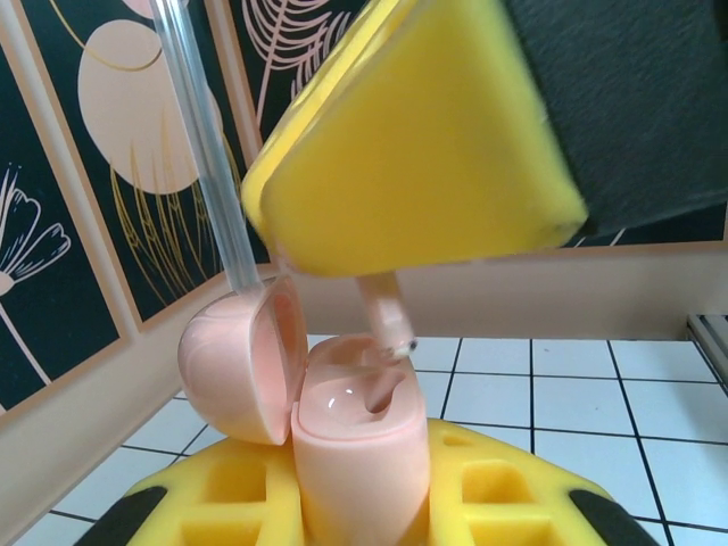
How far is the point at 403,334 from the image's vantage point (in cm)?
6.9

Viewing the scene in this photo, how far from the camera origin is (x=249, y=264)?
850 mm

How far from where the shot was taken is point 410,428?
0.205ft

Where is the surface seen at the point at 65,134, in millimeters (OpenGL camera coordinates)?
(-372, 176, -558)

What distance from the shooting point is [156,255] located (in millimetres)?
688

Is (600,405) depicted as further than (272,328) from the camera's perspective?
Yes

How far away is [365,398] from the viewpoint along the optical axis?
0.236ft

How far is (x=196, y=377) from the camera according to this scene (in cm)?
6.8

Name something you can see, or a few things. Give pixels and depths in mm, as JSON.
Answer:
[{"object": "charging case", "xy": [362, 449], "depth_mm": 60}, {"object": "pale pink earbud", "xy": [386, 315], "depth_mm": 68}, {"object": "lid", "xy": [241, 366], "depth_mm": 66}]

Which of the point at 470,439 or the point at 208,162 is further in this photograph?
the point at 208,162

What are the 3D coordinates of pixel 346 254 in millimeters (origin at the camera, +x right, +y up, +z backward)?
(-2, 3, -61)

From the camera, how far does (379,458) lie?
0.197 ft

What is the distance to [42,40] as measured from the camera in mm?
535

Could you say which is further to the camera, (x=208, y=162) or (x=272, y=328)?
(x=208, y=162)

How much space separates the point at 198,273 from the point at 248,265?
10.3cm

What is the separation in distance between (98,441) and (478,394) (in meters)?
0.493

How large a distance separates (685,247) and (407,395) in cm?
69.8

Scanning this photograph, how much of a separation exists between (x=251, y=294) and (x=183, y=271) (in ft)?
2.348
